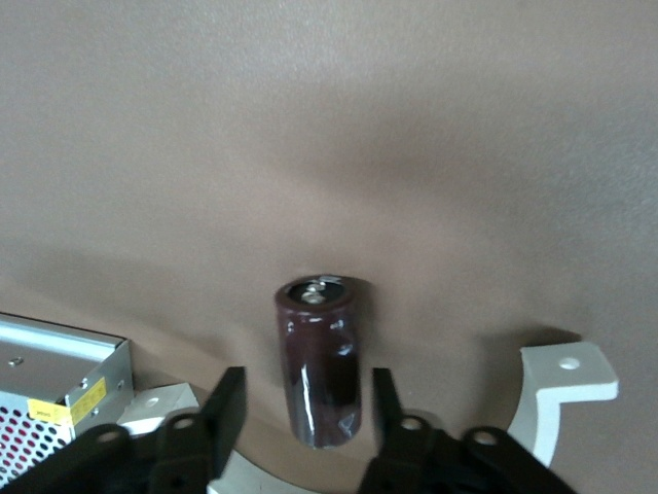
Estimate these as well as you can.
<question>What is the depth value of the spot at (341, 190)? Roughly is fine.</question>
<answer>About 6 in</answer>
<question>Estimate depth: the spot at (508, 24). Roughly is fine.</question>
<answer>About 5 in</answer>
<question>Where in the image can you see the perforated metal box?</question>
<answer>(51, 376)</answer>
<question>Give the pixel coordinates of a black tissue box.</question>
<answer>Black tissue box not found</answer>
